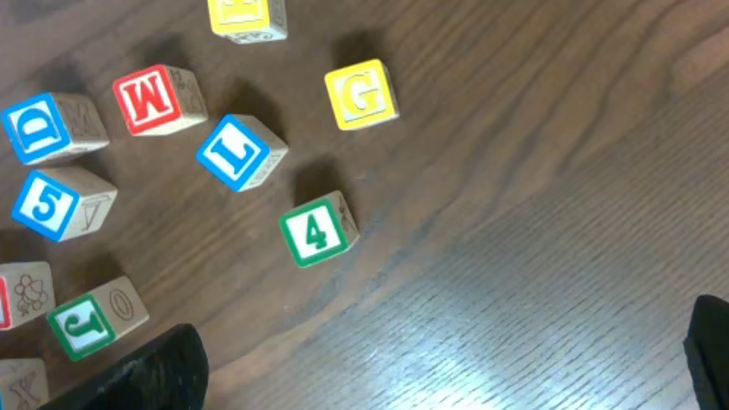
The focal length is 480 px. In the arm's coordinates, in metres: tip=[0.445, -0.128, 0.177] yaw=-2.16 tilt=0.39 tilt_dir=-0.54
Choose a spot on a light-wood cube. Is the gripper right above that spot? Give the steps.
Light-wood cube: pixel (316, 226)
Spot straight below the gripper: (439, 224)
Error right in the picture ≈ -0.064 m
Error up in the picture ≈ 0.003 m
Picture right, in the arm's axes = (cos(yaw), sin(yaw)) = (cos(-2.16), sin(-2.16)) = (-0.556, -0.831)
Picture up, in the arm's axes = (-sin(yaw), cos(yaw)) = (0.831, -0.556)
Move = error right · picture right + error up · picture up = -0.064 · (-0.556, -0.831) + 0.003 · (0.831, -0.556) = (0.038, 0.052) m
Target = tip + move = (0.445, -0.128) + (0.038, 0.052) = (0.483, -0.076) m
Distance to move = √(0.038² + 0.052²) = 0.064 m
Lined up (within 0.02 m)? 0.064 ≥ 0.02, so no
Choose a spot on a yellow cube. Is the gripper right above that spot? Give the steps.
Yellow cube: pixel (356, 84)
Spot straight below the gripper: (439, 224)
Error right in the picture ≈ -0.043 m
Error up in the picture ≈ 0.076 m
Picture right, in the arm's axes = (cos(yaw), sin(yaw)) = (cos(-2.16), sin(-2.16)) = (-0.556, -0.831)
Picture up, in the arm's axes = (-sin(yaw), cos(yaw)) = (0.831, -0.556)
Move = error right · picture right + error up · picture up = -0.043 · (-0.556, -0.831) + 0.076 · (0.831, -0.556) = (0.087, -0.007) m
Target = tip + move = (0.445, -0.128) + (0.087, -0.007) = (0.532, -0.135) m
Distance to move = √(0.087² + (-0.007)²) = 0.087 m
Lined up (within 0.02 m)? 0.087 ≥ 0.02, so no
